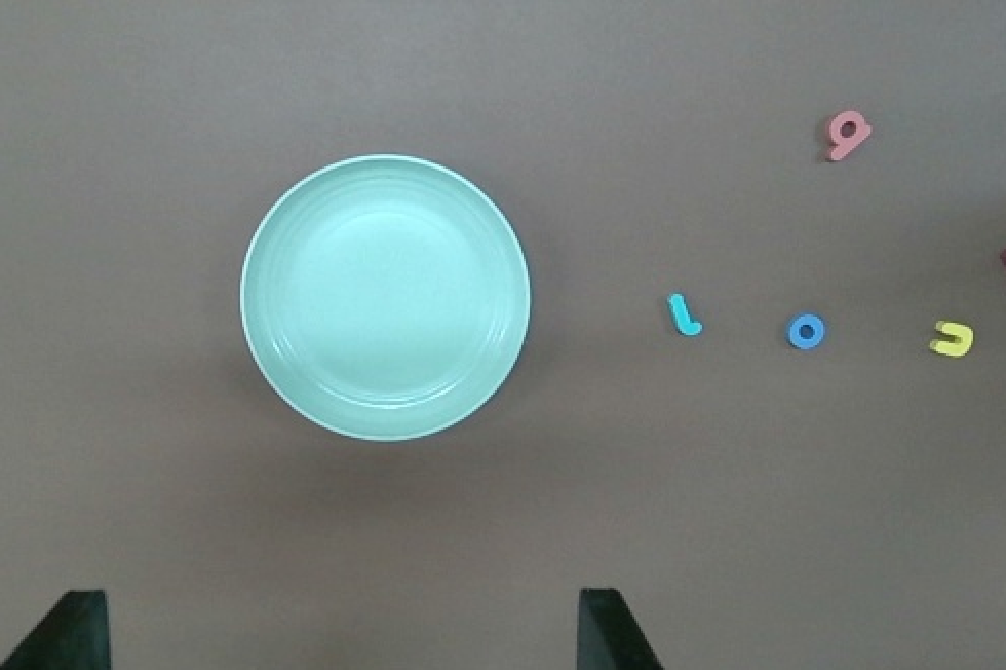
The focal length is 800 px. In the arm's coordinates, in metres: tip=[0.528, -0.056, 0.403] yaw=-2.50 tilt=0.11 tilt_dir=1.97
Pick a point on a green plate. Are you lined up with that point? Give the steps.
Green plate: at (382, 286)
Spot straight below the gripper: (397, 280)
Error right in the picture ≈ -0.010 m
Error up in the picture ≈ -0.004 m
Picture right, in the arm's axes = (cos(yaw), sin(yaw)) = (cos(-2.50), sin(-2.50)) = (-0.801, -0.598)
Picture up, in the arm's axes = (-sin(yaw), cos(yaw)) = (0.598, -0.801)
Move = error right × picture right + error up × picture up = -0.010 × (-0.801, -0.598) + (-0.004) × (0.598, -0.801) = (0.006, 0.009) m
New position = tip + move = (0.528, -0.056) + (0.006, 0.009) = (0.534, -0.047) m
Length of the move = √(0.006² + 0.009²) = 0.011 m
Lined up (within 0.02 m)? 0.011 < 0.02, so yes
